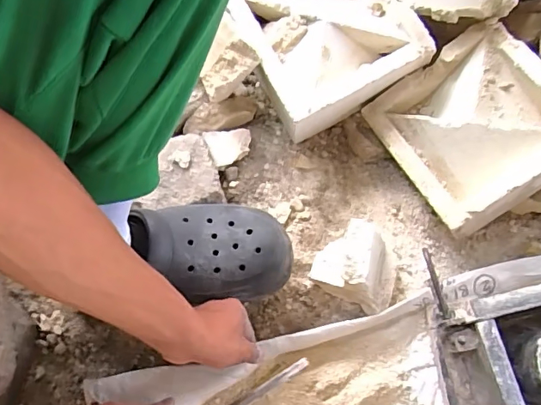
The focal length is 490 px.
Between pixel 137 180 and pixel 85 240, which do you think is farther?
pixel 137 180

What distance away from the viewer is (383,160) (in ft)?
2.208

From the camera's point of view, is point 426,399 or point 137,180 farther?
point 426,399

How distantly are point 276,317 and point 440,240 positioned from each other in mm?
232

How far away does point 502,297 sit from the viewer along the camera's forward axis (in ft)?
1.640

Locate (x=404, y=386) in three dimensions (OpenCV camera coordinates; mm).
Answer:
(156, 214, 570)

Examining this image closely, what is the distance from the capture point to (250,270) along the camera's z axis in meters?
0.522

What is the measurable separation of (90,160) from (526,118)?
0.501 metres

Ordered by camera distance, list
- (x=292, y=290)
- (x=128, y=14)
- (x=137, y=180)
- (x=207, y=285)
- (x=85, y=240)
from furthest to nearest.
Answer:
(x=292, y=290)
(x=207, y=285)
(x=137, y=180)
(x=85, y=240)
(x=128, y=14)

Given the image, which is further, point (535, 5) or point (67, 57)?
point (535, 5)

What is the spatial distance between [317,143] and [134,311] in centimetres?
37.7

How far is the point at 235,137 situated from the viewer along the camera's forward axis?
64.1 centimetres

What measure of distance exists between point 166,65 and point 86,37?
59mm

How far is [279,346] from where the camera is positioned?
55.5 centimetres

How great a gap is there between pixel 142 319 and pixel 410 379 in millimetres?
335

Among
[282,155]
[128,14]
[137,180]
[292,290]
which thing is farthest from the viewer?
[282,155]

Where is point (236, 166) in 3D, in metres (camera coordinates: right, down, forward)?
(-0.044, -0.047, 0.637)

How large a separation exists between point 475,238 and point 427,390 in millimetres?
206

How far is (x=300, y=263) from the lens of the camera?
0.611 m

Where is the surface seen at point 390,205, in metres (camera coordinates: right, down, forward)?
(0.156, 0.004, 0.640)

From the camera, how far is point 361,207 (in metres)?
0.637

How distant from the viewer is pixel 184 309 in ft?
1.402

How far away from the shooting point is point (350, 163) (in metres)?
0.677
